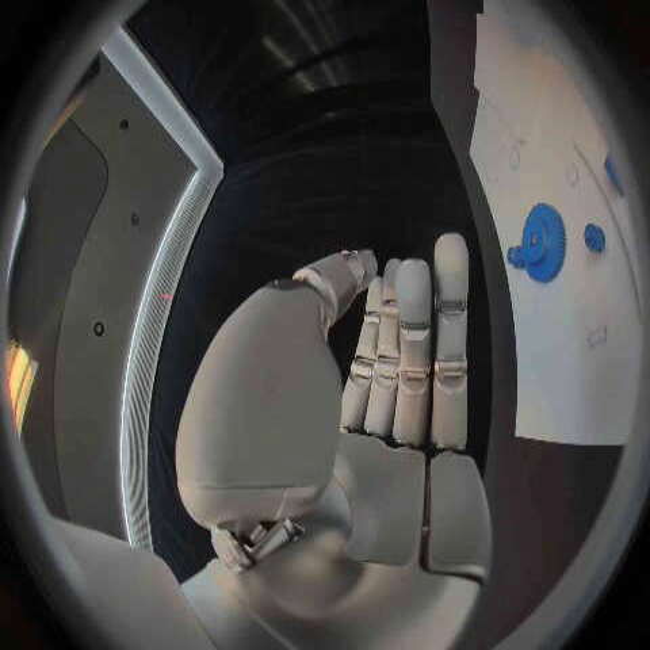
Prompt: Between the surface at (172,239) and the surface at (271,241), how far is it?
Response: approximately 92.7 centimeters

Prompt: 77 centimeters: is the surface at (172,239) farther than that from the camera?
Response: yes

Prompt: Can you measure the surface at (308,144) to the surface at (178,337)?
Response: approximately 125.6 centimeters

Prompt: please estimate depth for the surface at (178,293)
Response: approximately 106.3 centimeters

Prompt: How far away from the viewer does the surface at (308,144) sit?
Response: approximately 90.2 centimeters

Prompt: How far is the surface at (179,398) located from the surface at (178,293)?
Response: approximately 60.8 centimeters

